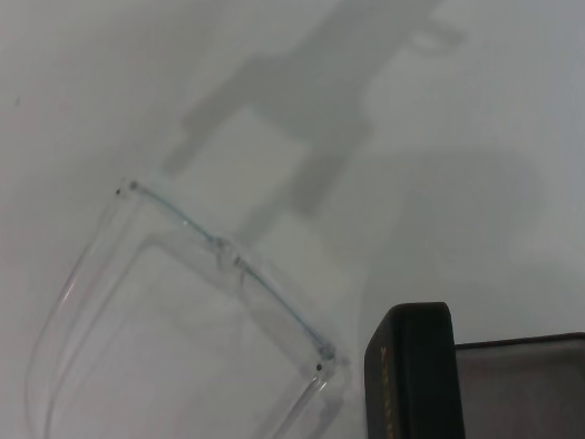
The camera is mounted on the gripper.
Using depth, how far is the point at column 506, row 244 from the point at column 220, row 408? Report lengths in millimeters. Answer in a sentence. distance from the point at column 506, row 244 to the point at column 220, row 408 is roughly 137 millimeters
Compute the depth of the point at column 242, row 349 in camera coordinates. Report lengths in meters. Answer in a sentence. From the lens, the point at column 242, row 349 is about 0.299 meters away.
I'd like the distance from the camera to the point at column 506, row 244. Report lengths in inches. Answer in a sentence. From the lens, the point at column 506, row 244 is about 10.7 inches away.
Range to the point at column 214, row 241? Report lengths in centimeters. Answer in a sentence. The point at column 214, row 241 lies at roughly 32.7 centimeters from the camera.
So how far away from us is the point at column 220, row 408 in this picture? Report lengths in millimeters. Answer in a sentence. The point at column 220, row 408 lies at roughly 291 millimeters from the camera.
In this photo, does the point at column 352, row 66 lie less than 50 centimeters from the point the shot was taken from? yep
